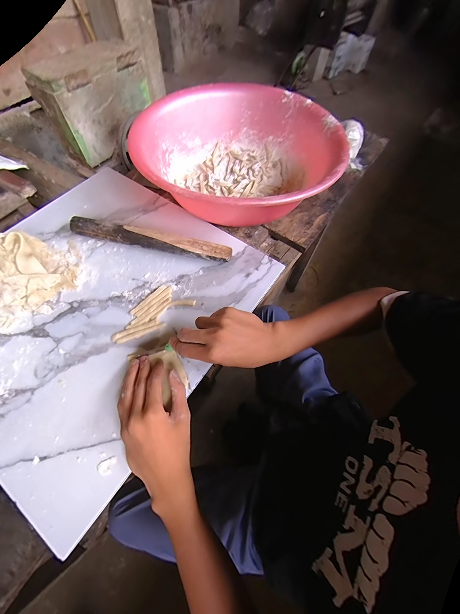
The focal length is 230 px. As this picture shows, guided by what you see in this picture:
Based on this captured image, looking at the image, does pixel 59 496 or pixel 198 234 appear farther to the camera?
pixel 198 234

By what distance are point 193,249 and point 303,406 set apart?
42.1cm

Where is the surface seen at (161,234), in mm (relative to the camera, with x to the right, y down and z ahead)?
(-126, -133, 429)

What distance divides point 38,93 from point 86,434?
3.110 ft

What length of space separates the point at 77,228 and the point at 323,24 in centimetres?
60.5

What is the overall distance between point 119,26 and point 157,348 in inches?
72.30

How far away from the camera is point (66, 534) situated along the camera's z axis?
26.5cm

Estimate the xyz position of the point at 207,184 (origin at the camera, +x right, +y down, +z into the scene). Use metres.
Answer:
(-0.052, -0.285, 0.537)

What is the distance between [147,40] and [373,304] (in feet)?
6.40

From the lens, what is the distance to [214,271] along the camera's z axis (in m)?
0.43

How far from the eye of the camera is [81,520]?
0.27m

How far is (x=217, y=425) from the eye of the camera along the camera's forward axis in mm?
1045

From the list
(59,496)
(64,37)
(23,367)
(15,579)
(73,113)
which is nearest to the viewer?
(59,496)

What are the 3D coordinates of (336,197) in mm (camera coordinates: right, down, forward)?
(252, -259, 549)

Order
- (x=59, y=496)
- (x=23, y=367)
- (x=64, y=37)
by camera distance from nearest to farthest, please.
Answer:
(x=59, y=496), (x=23, y=367), (x=64, y=37)

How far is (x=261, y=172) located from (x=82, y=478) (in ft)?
2.17

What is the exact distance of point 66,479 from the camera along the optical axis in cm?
28.6

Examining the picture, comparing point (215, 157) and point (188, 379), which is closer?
point (188, 379)

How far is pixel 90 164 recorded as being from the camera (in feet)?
2.65

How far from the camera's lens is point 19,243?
0.38 metres

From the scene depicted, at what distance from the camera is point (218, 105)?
55.7 cm

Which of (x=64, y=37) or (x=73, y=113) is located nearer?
(x=73, y=113)

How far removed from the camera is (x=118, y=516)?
0.52 meters
